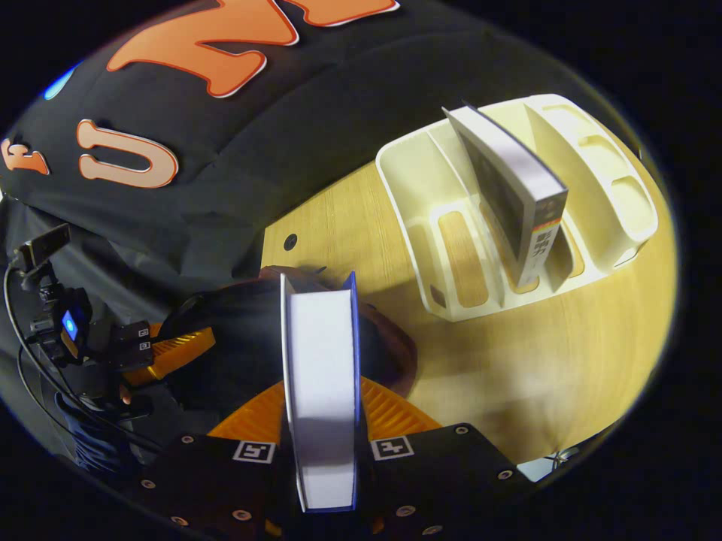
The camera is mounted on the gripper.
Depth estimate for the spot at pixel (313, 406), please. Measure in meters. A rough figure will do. About 0.09 meters from the camera.
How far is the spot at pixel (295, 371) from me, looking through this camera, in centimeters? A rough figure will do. Maybe 9 centimeters.
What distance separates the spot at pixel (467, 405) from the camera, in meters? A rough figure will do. About 0.31 meters from the camera.
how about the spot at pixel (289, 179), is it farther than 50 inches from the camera no
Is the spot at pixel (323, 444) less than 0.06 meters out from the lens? no
